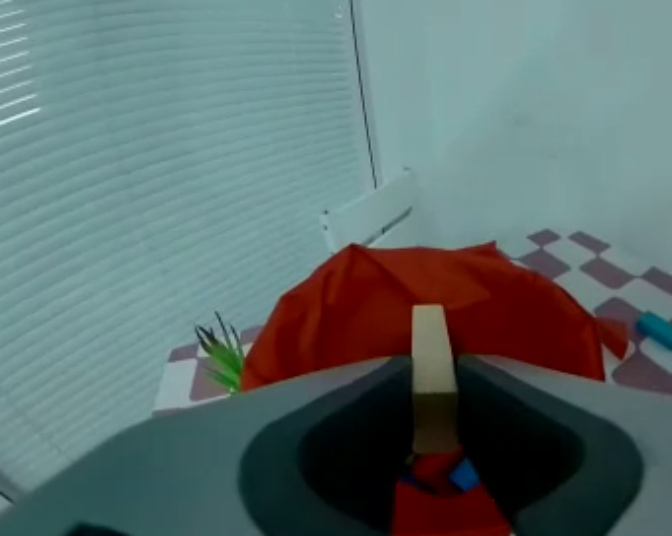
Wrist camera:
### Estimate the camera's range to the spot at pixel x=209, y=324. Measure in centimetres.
61.9

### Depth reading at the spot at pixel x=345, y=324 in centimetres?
21.8

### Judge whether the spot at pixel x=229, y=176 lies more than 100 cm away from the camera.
no

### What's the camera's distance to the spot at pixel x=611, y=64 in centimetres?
38.3

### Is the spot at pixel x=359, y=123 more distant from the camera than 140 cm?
no

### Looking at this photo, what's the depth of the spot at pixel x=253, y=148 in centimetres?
57.4

